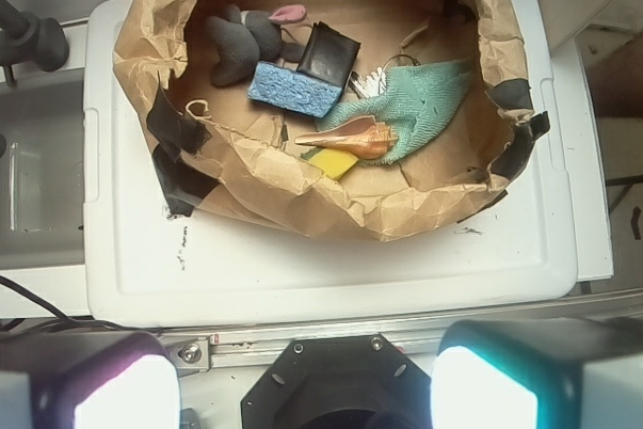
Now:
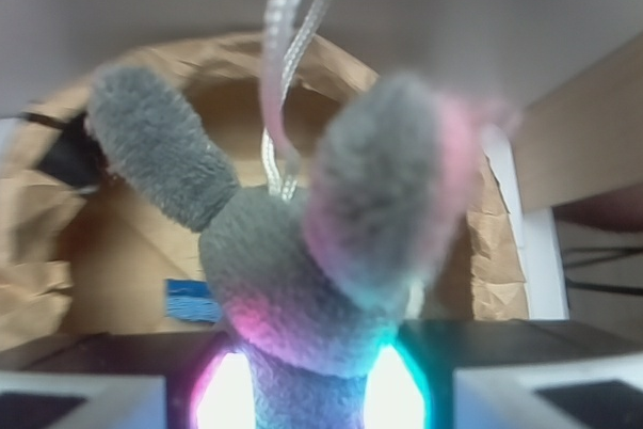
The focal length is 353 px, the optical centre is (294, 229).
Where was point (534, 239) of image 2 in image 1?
[565, 78]
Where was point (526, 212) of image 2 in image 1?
[554, 52]
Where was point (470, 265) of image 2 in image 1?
[478, 28]
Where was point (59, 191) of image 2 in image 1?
out of view
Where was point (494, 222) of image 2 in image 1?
out of view
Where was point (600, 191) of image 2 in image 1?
[602, 3]
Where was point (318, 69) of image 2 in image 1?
out of view
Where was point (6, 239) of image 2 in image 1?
[149, 18]
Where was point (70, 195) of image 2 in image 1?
out of view
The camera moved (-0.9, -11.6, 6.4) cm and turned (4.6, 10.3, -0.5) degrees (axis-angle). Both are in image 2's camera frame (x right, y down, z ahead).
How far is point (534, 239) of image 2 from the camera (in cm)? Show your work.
In image 1: (565, 78)
Lens distortion: too large to triangulate
Estimated depth ≈ 27.7 cm
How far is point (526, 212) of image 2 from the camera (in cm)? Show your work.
In image 1: (554, 52)
Lens distortion: too large to triangulate
Estimated depth ≈ 26.5 cm
